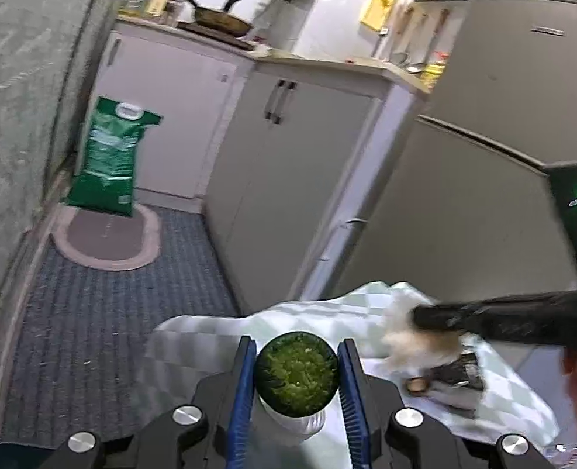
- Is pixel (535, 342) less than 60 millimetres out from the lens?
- no
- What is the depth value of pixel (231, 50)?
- It's about 50 inches away.
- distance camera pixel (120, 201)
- I'd say 49 inches.
